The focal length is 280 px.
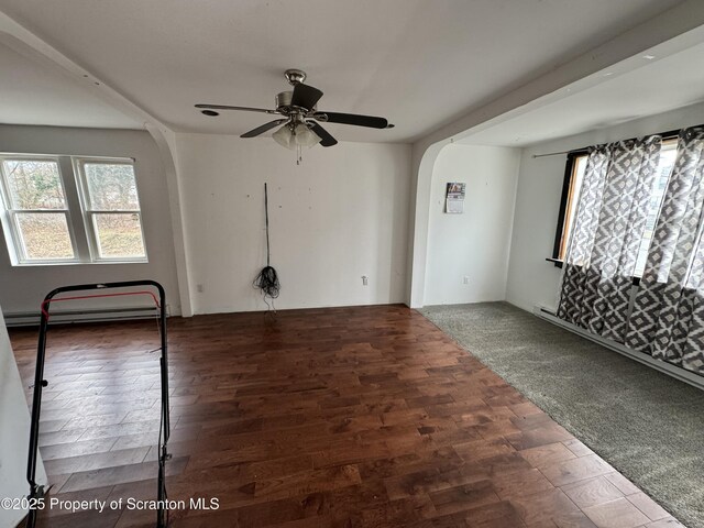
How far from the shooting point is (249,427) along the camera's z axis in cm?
191

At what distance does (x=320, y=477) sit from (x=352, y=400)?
662 mm

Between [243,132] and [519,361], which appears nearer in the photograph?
[519,361]

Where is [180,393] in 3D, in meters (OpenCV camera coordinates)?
(-1.39, 1.05, 2.24)

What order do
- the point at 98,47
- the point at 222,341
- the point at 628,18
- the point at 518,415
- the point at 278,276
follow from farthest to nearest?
the point at 278,276
the point at 222,341
the point at 518,415
the point at 98,47
the point at 628,18

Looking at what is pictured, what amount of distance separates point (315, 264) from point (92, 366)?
2.58 metres

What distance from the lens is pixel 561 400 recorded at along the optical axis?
2207 mm

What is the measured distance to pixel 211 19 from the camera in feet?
4.49

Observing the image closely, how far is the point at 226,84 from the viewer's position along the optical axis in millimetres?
2082

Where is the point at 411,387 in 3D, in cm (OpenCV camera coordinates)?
(51, 105, 235)

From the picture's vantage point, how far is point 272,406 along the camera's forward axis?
2115 mm

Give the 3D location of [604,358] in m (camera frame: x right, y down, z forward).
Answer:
(2.59, 0.97, 2.84)

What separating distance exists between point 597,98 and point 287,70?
2.49 meters

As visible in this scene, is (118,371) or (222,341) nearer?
(118,371)

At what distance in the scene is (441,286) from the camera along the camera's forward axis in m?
4.37

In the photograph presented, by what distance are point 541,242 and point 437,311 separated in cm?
176

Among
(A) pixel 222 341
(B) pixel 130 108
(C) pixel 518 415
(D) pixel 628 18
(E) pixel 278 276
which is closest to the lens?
(D) pixel 628 18

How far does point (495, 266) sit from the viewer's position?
450cm

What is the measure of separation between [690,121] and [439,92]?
2.29 metres

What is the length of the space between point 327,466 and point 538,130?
3912mm

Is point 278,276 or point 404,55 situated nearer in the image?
point 404,55

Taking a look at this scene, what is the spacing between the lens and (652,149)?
2.66 metres

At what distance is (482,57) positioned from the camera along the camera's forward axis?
5.57 feet
